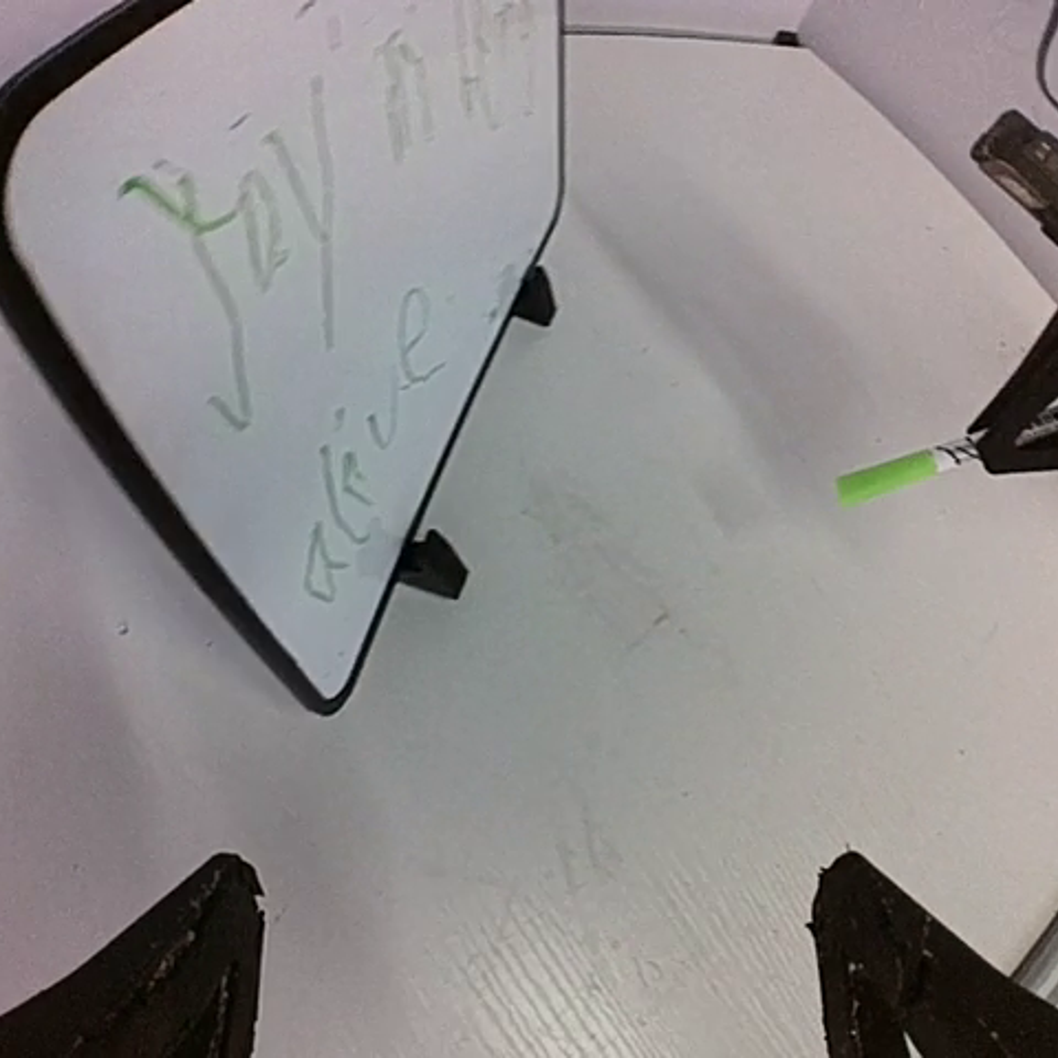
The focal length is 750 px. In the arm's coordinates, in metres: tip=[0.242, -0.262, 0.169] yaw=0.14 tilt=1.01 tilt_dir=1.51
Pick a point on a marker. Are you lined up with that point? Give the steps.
Marker: pixel (860, 486)
Where the gripper would land if lowered vertically: (401, 903)
Offset right in the image ≈ 0.160 m
Offset up in the image ≈ 0.150 m
Image right, in the arm's axes = (cos(yaw), sin(yaw)) = (cos(0.14), sin(0.14)) = (0.990, 0.140)
Image up, in the arm's axes = (-sin(yaw), cos(yaw)) = (-0.140, 0.990)
Move = offset right × image right + offset up × image up = 0.160 × (0.990, 0.140) + 0.150 × (-0.140, 0.990) = (0.137, 0.171) m
Goal = tip + move = (0.242, -0.262) + (0.137, 0.171) = (0.379, -0.091) m
Distance to move = √(0.137² + 0.171²) = 0.219 m
Lined up (within 0.02 m)? 0.219 ≥ 0.02, so no
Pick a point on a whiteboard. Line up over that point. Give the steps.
Whiteboard: pixel (258, 221)
Where the gripper would land if lowered vertically: (401, 903)
Offset right in the image ≈ -0.061 m
Offset up in the image ≈ 0.117 m
Image right, in the arm's axes = (cos(yaw), sin(yaw)) = (cos(0.14), sin(0.14)) = (0.990, 0.140)
Image up, in the arm's axes = (-sin(yaw), cos(yaw)) = (-0.140, 0.990)
Move = offset right × image right + offset up × image up = -0.061 × (0.990, 0.140) + 0.117 × (-0.140, 0.990) = (-0.077, 0.107) m
Goal = tip + move = (0.242, -0.262) + (-0.077, 0.107) = (0.165, -0.155) m
Distance to move = √((-0.077)² + 0.107²) = 0.132 m
Lined up before moving (within 0.02 m)? 0.132 ≥ 0.02, so no
